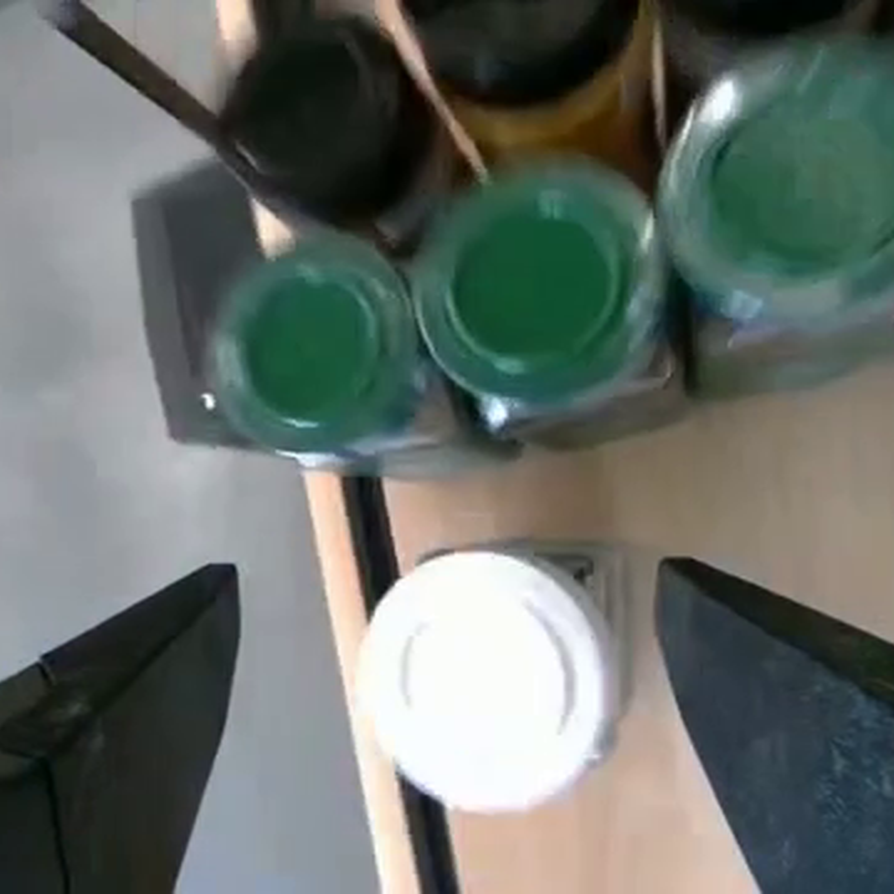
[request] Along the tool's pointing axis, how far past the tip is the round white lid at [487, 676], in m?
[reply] Looks like 0.022 m.
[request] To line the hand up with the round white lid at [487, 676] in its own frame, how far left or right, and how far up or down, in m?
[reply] The gripper should go 0.008 m to the right and 0.029 m down.
